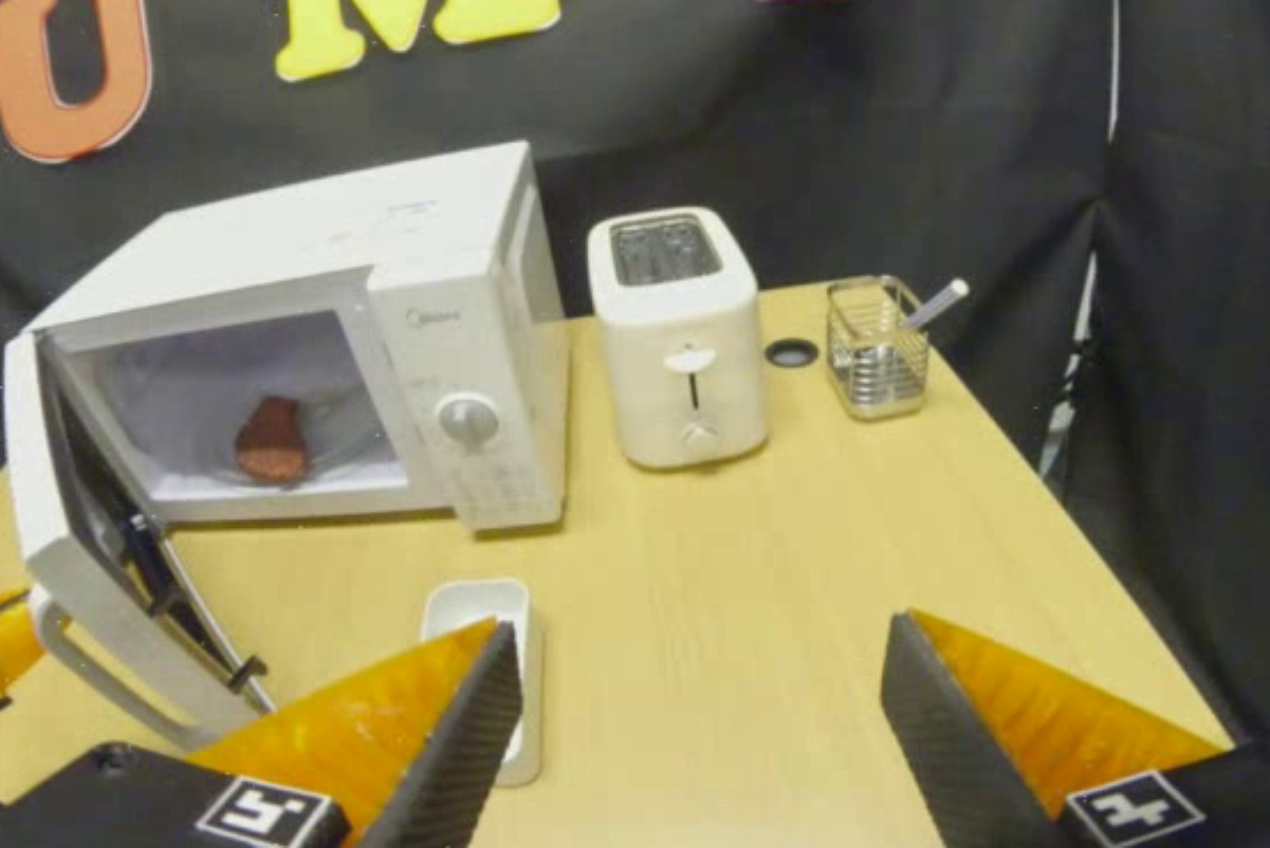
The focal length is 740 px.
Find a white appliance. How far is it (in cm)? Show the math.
Location: (678, 355)
Edge pixels: (605, 349), (759, 323)
Apparent size = √((759 - 605)² + (349 - 323)²) = 156 px
Actual size ≈ 11.5 cm
Depth = focal length · actual size / apparent size = 740 · 11.5 / 156 = 54.6 cm
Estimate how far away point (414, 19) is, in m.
0.76
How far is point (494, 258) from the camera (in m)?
0.43
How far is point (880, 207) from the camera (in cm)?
91.2
